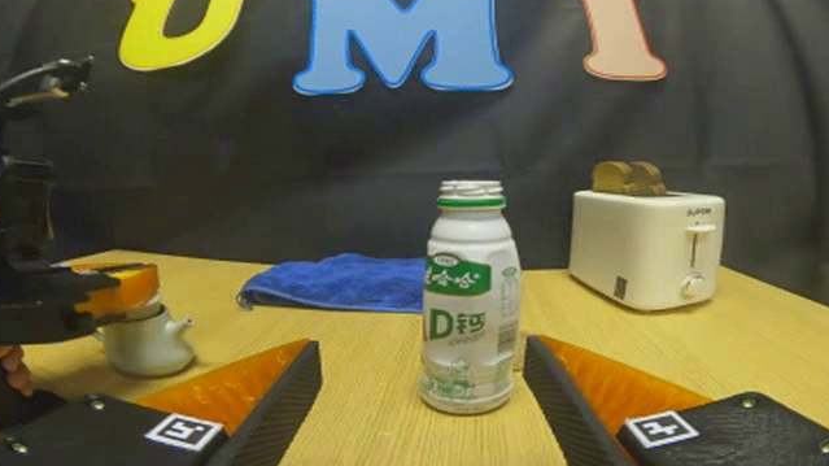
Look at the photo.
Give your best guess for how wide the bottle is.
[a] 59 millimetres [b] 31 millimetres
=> [a] 59 millimetres
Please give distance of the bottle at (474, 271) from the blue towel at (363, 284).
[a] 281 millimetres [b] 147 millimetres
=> [a] 281 millimetres
